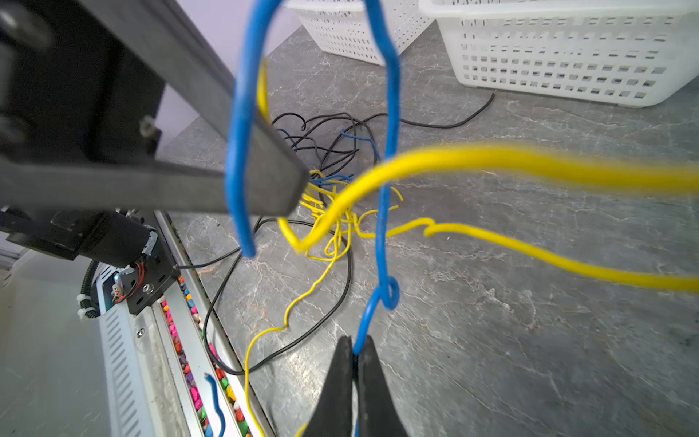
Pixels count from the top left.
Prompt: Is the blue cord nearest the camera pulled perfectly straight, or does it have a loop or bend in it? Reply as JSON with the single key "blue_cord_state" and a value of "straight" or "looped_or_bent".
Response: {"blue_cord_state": "looped_or_bent"}

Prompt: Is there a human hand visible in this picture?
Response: No, there is no human hand in view.

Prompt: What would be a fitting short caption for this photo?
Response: Robot gripper among tangled cords

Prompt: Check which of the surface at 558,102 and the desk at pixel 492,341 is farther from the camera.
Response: The surface at 558,102

